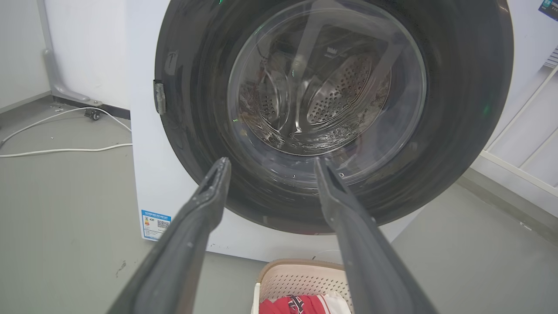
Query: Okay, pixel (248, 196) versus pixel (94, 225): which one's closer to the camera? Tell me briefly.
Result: The closer one is pixel (248, 196).
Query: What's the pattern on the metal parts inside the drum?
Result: They're dotted with lots of small round holes.
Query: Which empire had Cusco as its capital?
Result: the Inca Empire
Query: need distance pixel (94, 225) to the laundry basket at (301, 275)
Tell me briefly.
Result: Close to 0.587 m.
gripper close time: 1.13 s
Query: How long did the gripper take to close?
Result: The gripper took 1.13 s to close.
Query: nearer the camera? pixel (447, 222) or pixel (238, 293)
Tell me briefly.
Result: Closer: pixel (238, 293)
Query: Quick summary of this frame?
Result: A two-fingered gripper faces the round door of a white front-loading washing machine, with a basket holding red and white fabric on the grey floor below.
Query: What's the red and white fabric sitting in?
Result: a light-coloured basket
